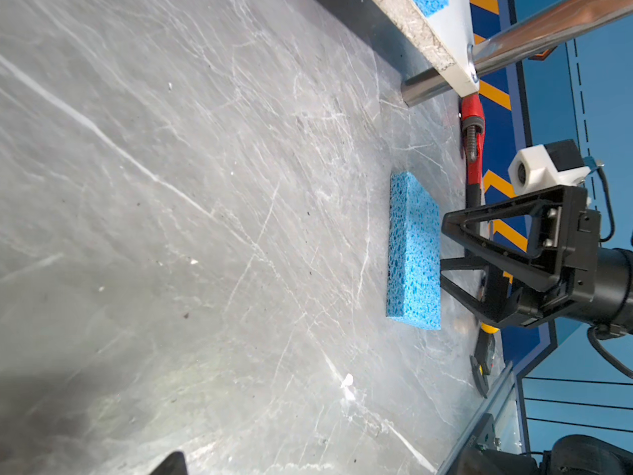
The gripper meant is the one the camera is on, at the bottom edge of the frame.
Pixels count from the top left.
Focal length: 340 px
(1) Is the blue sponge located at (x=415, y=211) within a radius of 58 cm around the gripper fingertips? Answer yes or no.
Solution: yes
